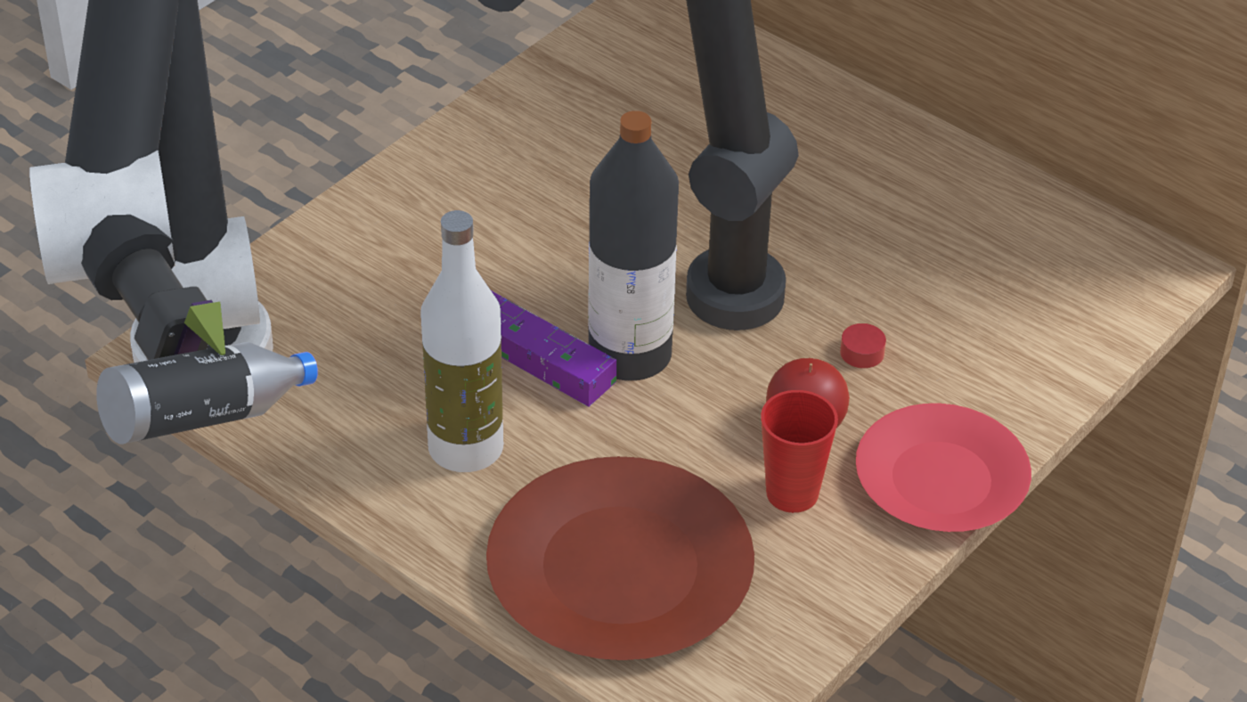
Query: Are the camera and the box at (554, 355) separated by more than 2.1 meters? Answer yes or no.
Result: Yes
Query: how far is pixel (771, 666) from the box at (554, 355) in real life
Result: Straight line: 0.43 meters.
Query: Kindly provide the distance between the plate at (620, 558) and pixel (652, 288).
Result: Around 0.28 meters.
